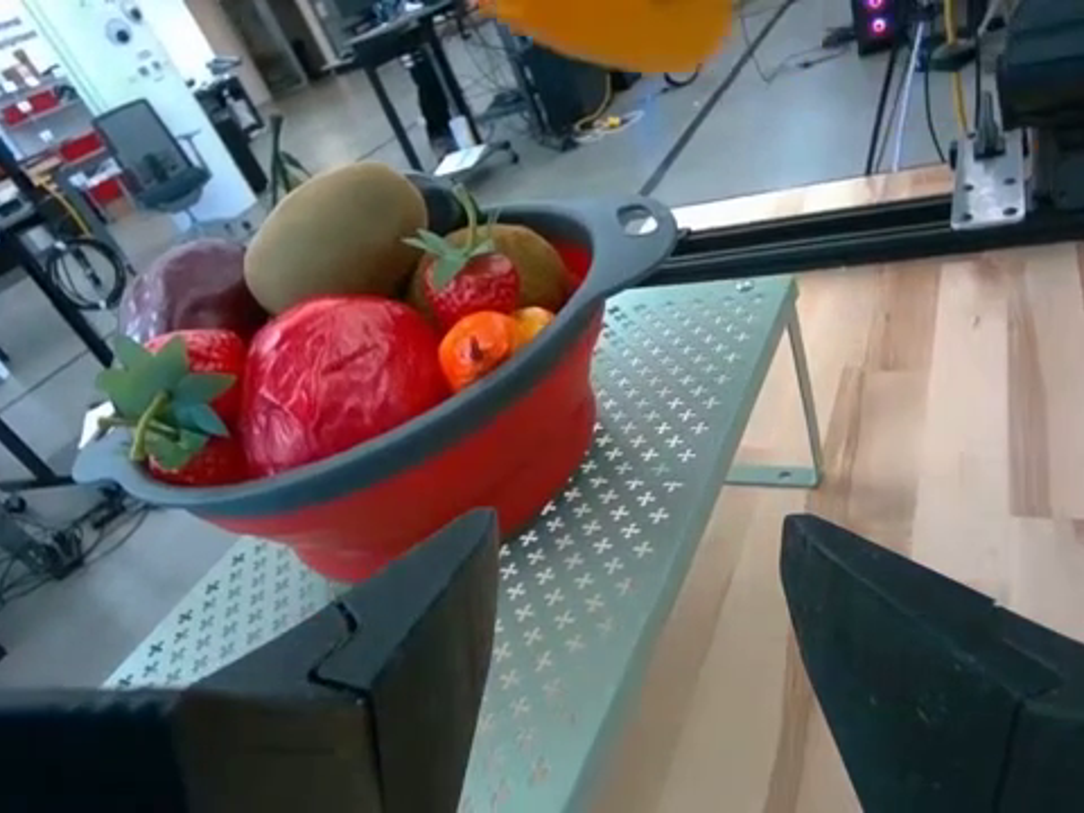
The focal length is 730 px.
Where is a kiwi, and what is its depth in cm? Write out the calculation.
Pixel: (326, 249)
Endpoints: (249, 248), (426, 221)
Size in the image = √((426 − 249)² + (248 − 221)²) = 179 px
Actual size ≈ 6.2 cm
Distance = focal length × actual size ÷ size in the image = 730 × 6.2 ÷ 179 = 25.3 cm
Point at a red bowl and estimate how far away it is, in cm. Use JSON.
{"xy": [486, 452], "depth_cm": 23.0}
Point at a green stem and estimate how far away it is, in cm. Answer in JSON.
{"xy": [159, 398], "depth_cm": 21.5}
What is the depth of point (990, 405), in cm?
42.8
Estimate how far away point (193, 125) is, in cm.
468.8
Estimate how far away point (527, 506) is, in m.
0.27
